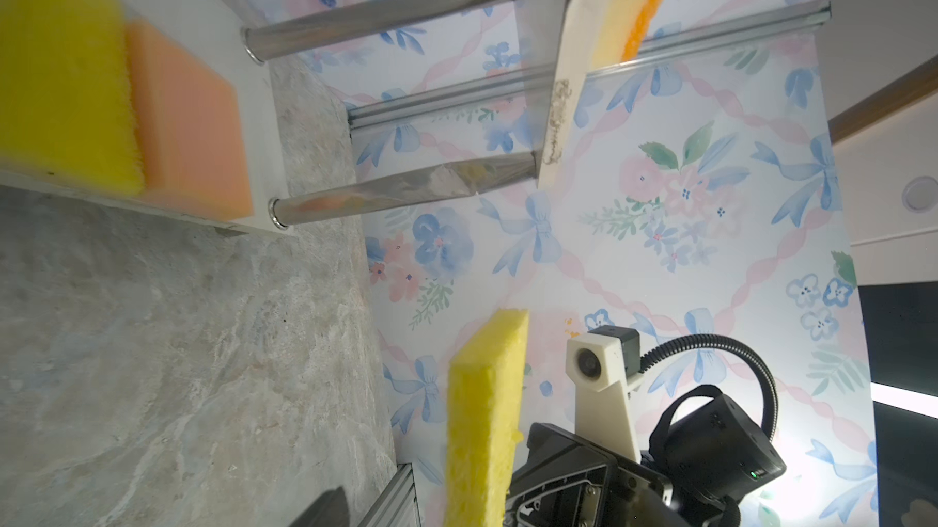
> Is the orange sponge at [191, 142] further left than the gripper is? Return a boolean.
true
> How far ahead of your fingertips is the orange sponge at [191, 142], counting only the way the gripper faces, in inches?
7.9
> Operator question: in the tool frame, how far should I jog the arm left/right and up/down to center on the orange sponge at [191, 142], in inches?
7.8 left, 3.0 up
